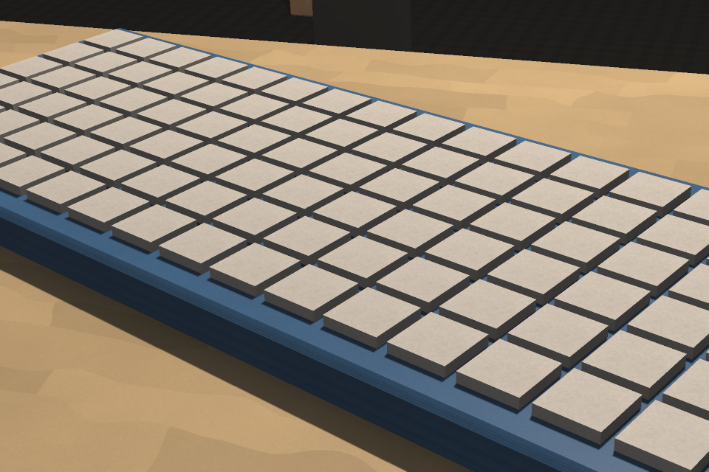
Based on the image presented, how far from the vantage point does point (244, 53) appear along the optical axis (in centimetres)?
50.0

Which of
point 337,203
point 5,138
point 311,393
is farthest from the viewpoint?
point 5,138

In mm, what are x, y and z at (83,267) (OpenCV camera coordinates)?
(-72, 8, 327)

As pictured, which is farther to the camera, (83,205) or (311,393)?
(83,205)

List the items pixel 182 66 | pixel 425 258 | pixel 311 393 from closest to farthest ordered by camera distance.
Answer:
pixel 311 393 < pixel 425 258 < pixel 182 66

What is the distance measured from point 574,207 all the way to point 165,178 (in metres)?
0.116

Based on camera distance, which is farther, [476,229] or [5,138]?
[5,138]

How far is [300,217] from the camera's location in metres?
0.335

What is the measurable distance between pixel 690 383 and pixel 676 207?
0.088 m

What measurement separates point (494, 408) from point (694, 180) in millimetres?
155

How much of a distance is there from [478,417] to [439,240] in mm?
76

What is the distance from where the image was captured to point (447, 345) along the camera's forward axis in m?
0.269

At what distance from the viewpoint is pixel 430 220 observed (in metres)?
0.323

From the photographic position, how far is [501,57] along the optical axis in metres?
2.271

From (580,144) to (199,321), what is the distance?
16.2 cm

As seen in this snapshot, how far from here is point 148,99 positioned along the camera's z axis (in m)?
0.411

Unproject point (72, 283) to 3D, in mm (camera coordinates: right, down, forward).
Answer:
(-77, 13, 336)

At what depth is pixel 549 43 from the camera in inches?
91.75

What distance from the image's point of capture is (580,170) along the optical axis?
347 millimetres

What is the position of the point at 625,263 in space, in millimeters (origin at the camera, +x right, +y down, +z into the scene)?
(66, 7, 298)

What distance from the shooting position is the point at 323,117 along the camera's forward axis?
390mm

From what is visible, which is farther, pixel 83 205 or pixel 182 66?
pixel 182 66

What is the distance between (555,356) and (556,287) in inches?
1.14
